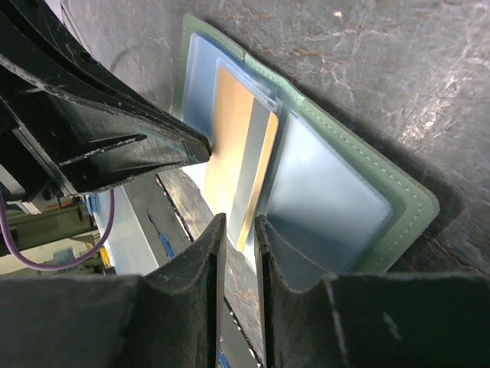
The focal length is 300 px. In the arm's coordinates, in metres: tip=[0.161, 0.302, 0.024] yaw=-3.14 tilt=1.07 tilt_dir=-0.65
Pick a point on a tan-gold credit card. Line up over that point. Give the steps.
Tan-gold credit card: pixel (243, 123)
Spot straight below the gripper: (263, 213)
Gap right in the image ≈ -0.005 m
Gap up in the image ≈ 0.047 m
Image right, in the arm's axes = (cos(yaw), sin(yaw)) = (cos(-3.14), sin(-3.14)) = (-1.000, -0.002)
Image up, in the arm's axes = (-sin(yaw), cos(yaw)) = (0.002, -1.000)
Move = gap right × image right + gap up × image up = -0.005 × (-1.000, -0.002) + 0.047 × (0.002, -1.000) = (0.005, -0.047) m
Goal = tip + move = (0.161, 0.302) + (0.005, -0.047) = (0.166, 0.255) m
Length of the move = √(0.005² + (-0.047)²) = 0.047 m
Lined up to begin with (within 0.02 m)? 0.047 ≥ 0.02, so no
